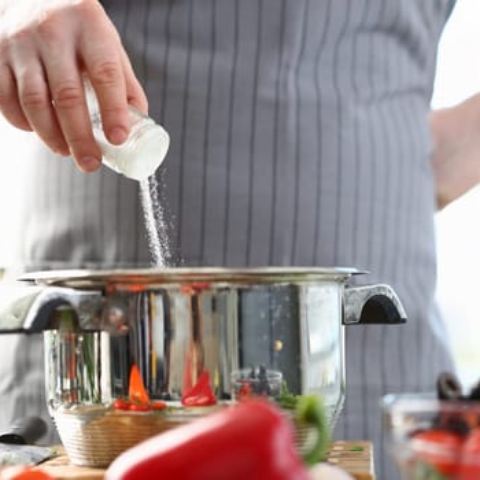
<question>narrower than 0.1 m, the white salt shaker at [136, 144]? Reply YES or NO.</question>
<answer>YES</answer>
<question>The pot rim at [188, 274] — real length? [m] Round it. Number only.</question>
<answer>0.2</answer>
